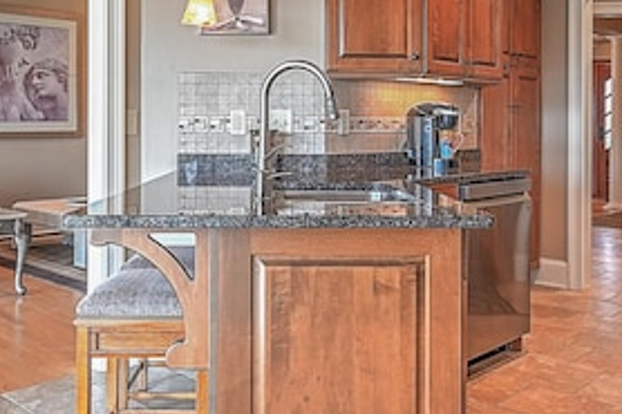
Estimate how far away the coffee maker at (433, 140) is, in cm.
343.9
